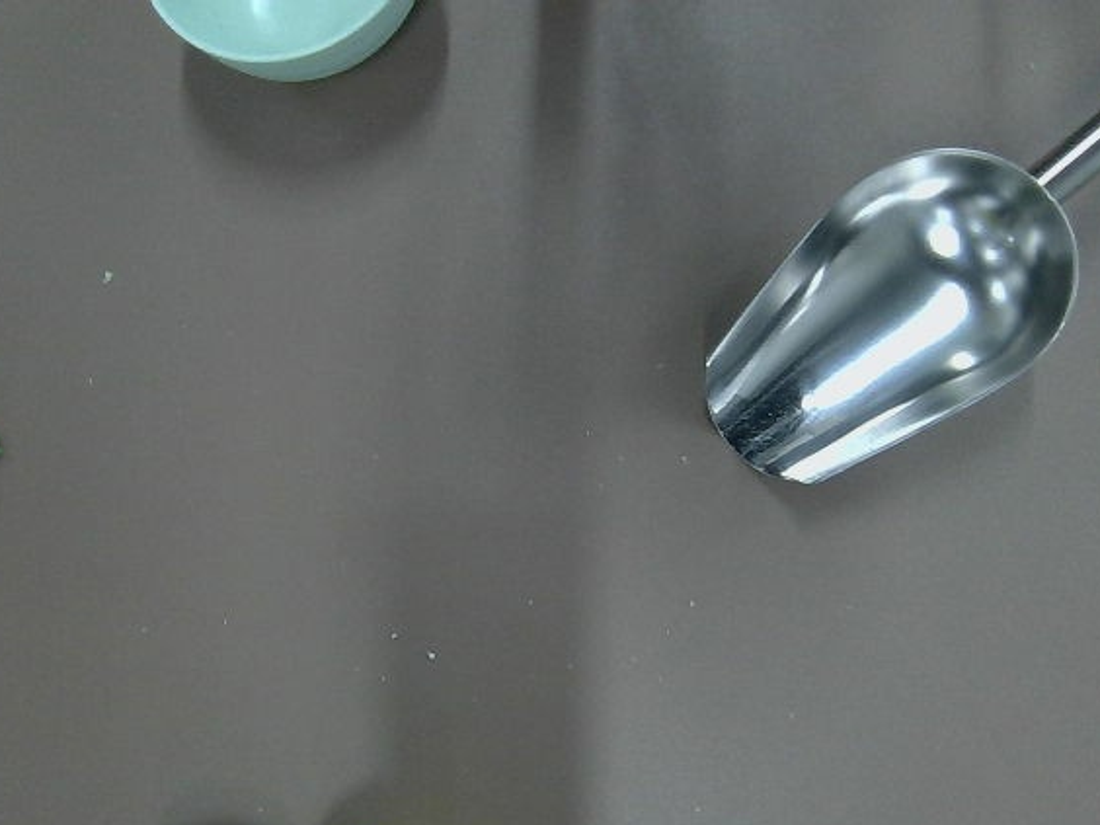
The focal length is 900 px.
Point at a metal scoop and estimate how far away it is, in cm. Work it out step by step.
Position in the image: (929, 287)
Endpoints: (875, 175), (990, 392)
Apparent size = √((990 − 875)² + (392 − 175)²) = 246 px
Actual size ≈ 9.7 cm
Distance from the camera = focal length × actual size / apparent size = 900 × 9.7 / 246 = 35.5 cm
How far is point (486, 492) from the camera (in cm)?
40.9
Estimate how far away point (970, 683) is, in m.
0.371
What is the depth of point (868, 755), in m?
0.375
